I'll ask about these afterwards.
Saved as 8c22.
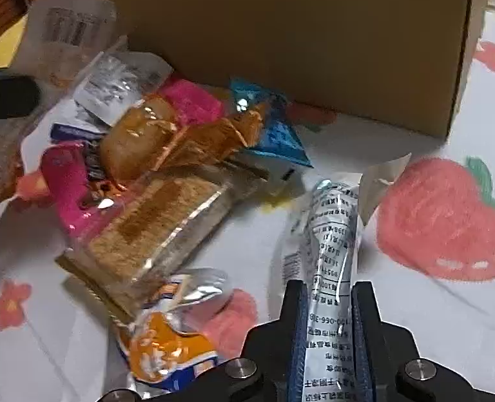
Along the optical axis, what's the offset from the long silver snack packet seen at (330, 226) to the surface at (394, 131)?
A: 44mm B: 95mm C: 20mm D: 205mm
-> B
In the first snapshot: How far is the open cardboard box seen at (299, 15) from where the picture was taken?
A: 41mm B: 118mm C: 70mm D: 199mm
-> D
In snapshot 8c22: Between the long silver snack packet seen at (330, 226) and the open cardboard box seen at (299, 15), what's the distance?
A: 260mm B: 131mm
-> B
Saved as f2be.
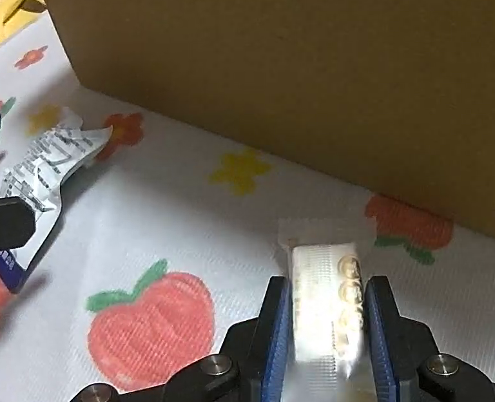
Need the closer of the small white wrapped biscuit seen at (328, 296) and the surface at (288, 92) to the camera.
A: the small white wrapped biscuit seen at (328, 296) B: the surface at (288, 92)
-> A
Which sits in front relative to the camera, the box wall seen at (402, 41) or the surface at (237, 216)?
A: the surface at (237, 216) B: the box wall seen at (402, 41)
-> B
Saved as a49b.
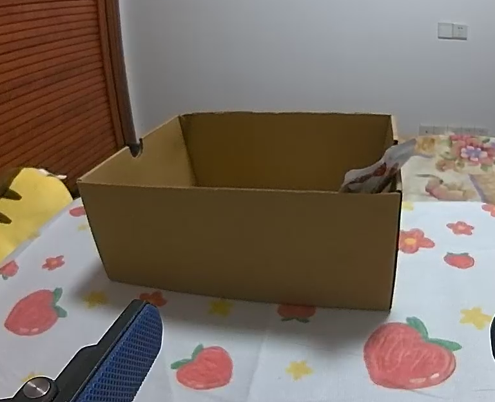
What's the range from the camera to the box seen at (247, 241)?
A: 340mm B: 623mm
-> A
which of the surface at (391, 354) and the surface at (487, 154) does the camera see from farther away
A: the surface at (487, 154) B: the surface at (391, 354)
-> A
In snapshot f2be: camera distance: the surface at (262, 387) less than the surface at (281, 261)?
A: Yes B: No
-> A
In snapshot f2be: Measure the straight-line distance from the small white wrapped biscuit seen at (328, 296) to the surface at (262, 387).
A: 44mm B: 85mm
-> A
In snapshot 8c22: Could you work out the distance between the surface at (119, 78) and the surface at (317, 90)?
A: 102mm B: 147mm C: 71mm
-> B
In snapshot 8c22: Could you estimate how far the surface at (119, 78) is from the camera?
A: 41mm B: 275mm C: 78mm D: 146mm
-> B
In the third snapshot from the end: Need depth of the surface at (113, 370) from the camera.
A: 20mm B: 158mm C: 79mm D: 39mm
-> B
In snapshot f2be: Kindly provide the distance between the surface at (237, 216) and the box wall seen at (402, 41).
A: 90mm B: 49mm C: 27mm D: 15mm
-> A
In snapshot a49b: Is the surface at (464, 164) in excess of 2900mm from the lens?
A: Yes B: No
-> B
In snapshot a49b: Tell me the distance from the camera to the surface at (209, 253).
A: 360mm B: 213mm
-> A
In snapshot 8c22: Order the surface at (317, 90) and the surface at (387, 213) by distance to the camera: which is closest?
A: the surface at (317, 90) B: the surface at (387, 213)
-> B
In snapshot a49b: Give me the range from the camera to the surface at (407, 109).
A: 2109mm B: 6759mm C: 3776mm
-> A
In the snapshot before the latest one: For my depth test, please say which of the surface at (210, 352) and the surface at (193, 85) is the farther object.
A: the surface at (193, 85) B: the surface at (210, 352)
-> A
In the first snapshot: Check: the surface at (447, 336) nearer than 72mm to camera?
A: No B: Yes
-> A
